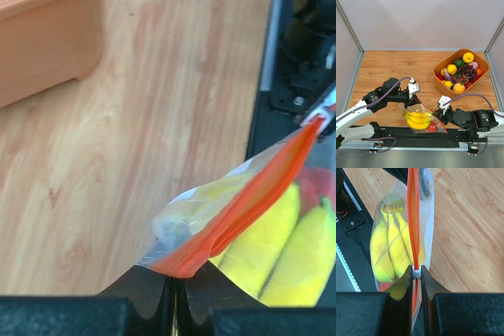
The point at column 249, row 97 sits 45.5 cm from the camera.
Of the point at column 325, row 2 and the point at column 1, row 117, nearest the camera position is the point at column 325, row 2.
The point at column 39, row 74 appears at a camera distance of 37.6 cm.
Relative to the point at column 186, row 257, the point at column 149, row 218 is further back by 29.4 cm.
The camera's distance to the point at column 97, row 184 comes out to 40.4 cm.
